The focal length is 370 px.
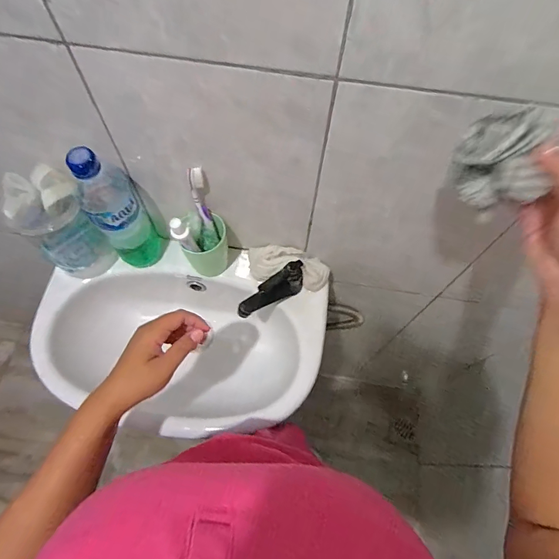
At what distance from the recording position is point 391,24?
0.284 meters

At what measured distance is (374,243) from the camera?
569mm

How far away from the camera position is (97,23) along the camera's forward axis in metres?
0.317

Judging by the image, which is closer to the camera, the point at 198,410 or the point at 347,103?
the point at 347,103

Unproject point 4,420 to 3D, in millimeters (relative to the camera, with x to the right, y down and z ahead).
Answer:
(-994, 508, 1347)

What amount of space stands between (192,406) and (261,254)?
0.269 metres

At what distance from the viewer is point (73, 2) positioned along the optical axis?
12.02 inches

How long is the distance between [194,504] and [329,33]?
14.20 inches

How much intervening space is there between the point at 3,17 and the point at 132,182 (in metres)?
0.217

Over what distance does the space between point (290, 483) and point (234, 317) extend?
0.468m

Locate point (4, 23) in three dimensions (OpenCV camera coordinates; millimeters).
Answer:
(-313, -292, 424)

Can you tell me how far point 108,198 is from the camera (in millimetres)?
512

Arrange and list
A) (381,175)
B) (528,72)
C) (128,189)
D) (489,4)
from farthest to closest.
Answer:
1. (128,189)
2. (381,175)
3. (528,72)
4. (489,4)

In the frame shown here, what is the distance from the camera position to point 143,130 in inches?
17.04

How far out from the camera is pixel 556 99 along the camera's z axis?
1.002ft

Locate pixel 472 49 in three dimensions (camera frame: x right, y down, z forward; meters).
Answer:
(0.149, -0.178, 0.288)

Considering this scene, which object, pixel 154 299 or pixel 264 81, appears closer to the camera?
pixel 264 81

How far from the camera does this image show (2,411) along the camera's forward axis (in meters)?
1.345

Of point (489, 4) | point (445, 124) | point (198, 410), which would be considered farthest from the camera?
point (198, 410)

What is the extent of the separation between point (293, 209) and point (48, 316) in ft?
1.346

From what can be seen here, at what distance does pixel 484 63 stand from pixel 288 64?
15.8cm

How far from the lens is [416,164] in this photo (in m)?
0.397

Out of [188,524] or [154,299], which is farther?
[154,299]
